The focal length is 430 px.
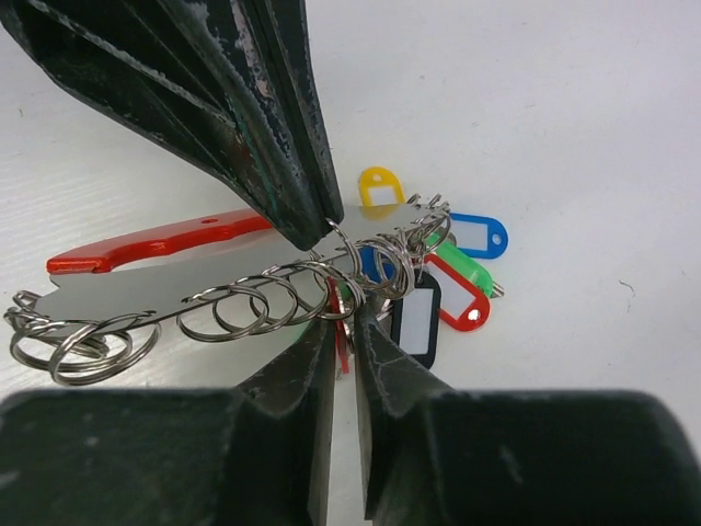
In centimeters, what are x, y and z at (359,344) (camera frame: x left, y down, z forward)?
(-0.2, 2.0, 10.6)

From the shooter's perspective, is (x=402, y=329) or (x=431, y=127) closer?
(x=402, y=329)

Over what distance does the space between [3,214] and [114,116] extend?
0.12m

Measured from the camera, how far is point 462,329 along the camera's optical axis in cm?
20.3

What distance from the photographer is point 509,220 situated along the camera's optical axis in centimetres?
23.3

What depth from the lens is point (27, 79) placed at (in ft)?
0.69

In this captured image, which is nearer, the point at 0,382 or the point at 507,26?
the point at 0,382

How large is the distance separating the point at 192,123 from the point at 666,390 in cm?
24.8

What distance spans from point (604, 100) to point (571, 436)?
31.7cm

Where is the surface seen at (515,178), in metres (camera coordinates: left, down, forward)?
(-0.094, -0.050, 0.244)

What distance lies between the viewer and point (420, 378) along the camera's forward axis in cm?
8.3

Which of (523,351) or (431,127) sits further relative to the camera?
(431,127)

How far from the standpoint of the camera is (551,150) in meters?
0.26

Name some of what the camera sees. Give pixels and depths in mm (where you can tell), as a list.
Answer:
- red tag (460, 305): 206 mm
- green tag (466, 267): 210 mm
- red curved band (153, 243)
- yellow tag (377, 186): 225 mm
- blue tag (477, 232): 226 mm
- black tag (416, 318): 189 mm

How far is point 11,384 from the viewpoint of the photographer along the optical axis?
0.16m

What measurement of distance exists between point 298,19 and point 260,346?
13.5cm

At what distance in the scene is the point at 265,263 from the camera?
0.15m

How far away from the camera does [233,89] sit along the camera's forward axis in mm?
83
